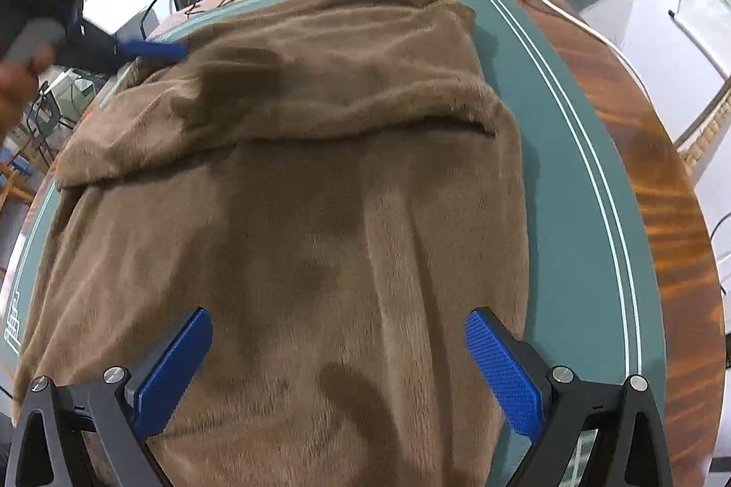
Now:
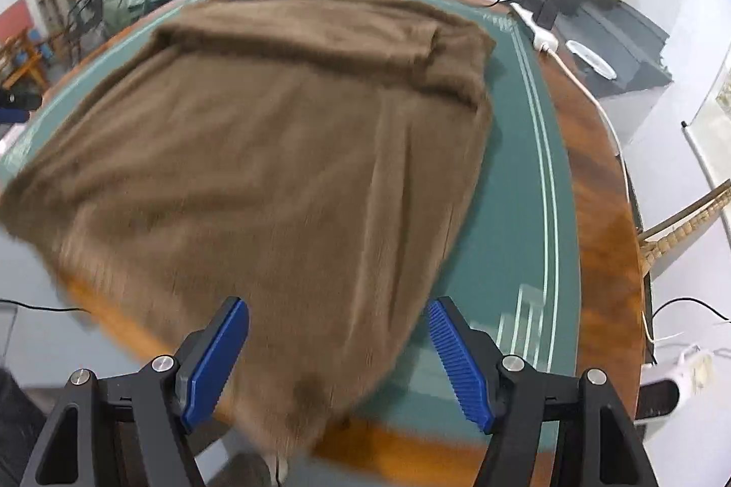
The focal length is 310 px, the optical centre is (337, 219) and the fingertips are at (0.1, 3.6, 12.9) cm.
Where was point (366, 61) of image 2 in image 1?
[326, 119]
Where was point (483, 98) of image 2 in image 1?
[500, 114]
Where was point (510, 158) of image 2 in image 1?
[555, 180]
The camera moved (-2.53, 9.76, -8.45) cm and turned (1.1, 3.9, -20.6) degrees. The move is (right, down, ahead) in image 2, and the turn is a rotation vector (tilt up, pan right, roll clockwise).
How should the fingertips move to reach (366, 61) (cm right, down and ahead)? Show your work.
Match in image 1: (326, 119)
Lens distortion: too large to triangulate
Depth ≈ 29.0 cm
Right of the camera ≈ 3.0 cm
Down from the camera ≈ -16.3 cm
Offset = (right, down, depth) − fingertips = (3.0, -16.3, 29.0) − (0.1, 3.6, 12.9) = (2.9, -19.9, 16.1) cm
Between the fingers? no
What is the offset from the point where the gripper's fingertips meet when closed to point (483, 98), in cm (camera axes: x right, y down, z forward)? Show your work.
Match in image 1: (500, 114)
Lens distortion: too large to triangulate
Depth ≈ 26.7 cm
Right of the camera ≈ 14.4 cm
Down from the camera ≈ -12.0 cm
Offset = (right, down, depth) − fingertips = (14.4, -12.0, 26.7) − (0.1, 3.6, 12.9) = (14.3, -15.6, 13.8) cm
Between the fingers? no
